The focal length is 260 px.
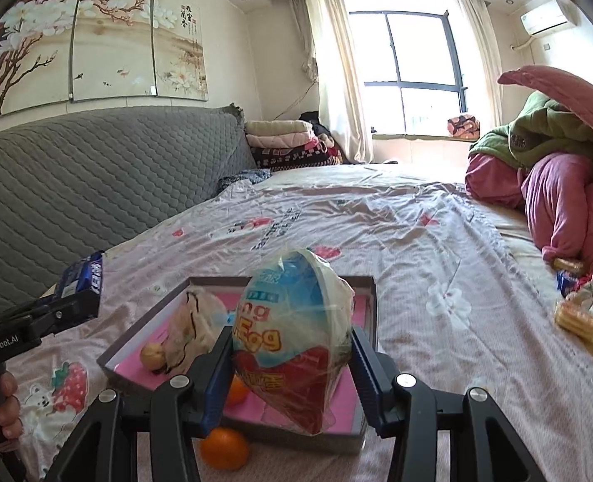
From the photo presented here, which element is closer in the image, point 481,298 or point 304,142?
point 481,298

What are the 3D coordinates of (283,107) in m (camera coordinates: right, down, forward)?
(-0.139, -1.501, 2.589)

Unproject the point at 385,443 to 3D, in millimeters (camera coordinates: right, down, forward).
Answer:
(69, 149, 139)

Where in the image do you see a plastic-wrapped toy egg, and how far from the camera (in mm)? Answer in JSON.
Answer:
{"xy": [296, 341], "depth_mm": 83}

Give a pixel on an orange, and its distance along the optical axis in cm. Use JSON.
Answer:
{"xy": [225, 449], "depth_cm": 13.2}

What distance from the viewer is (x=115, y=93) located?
0.914 m

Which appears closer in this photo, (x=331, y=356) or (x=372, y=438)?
(x=331, y=356)

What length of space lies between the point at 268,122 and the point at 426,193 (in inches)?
60.26

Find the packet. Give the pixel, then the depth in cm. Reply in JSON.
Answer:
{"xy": [84, 275], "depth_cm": 15.0}

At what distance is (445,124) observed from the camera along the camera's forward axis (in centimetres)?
229.3

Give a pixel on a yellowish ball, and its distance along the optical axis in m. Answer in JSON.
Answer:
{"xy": [153, 355], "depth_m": 0.233}

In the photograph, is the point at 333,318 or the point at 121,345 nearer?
the point at 333,318

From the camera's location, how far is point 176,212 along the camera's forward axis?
3.588 feet

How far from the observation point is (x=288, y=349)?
0.269 feet

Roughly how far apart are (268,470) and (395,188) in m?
0.856

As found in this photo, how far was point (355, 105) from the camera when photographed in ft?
7.661

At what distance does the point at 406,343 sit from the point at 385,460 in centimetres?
13.6

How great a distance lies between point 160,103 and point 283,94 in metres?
1.638

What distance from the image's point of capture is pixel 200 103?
164.6cm

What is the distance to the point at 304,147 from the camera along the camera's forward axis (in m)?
1.882

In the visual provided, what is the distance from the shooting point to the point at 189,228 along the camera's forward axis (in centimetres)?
73.2
